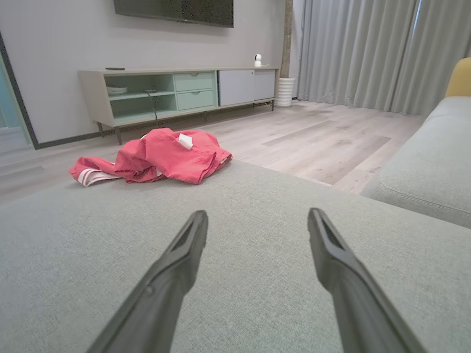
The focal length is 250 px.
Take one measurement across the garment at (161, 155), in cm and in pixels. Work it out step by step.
Actual span ≈ 28.4 cm
Edge pixels: (80, 157), (231, 155)
Apparent span = sqrt((231 - 80)^2 + (157 - 155)^2) = 151 px
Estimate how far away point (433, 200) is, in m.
0.489
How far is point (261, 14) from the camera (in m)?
2.868
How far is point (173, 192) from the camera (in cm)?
40.8
